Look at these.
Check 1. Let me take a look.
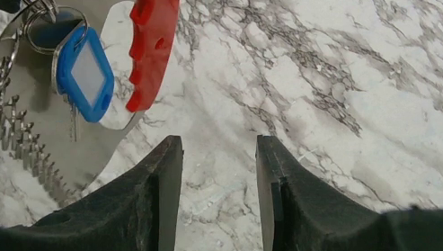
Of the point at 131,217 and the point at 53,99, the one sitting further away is the point at 53,99.
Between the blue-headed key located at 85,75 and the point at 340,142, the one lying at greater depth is the point at 340,142.
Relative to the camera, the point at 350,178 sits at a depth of 39.1 cm.
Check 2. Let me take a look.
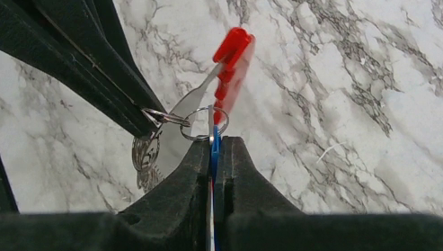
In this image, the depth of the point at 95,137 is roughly 41.0 cm.
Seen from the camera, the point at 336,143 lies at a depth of 41.8 cm.
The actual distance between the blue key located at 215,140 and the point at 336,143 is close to 30.8 cm.
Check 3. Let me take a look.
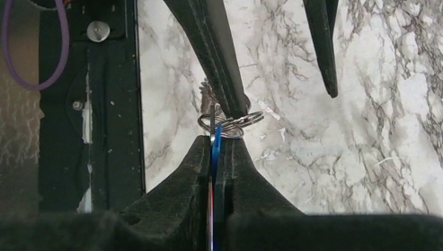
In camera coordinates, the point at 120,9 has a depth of 51.5 cm.
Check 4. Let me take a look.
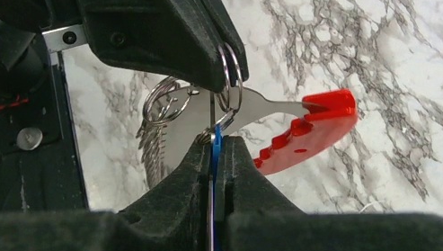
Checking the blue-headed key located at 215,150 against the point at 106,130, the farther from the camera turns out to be the point at 106,130.
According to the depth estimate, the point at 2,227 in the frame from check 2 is 3.6 cm from the camera.
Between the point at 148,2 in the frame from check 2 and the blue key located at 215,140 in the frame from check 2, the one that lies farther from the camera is the point at 148,2 in the frame from check 2.
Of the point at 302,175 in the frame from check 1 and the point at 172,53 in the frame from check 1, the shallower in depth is the point at 302,175 in the frame from check 1.
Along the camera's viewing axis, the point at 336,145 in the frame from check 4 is 48.7 cm out.
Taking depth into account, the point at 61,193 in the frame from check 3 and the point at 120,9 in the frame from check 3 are 24.5 cm apart.
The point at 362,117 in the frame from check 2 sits 42.7 cm from the camera.
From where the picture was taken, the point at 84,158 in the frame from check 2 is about 40.5 cm away.
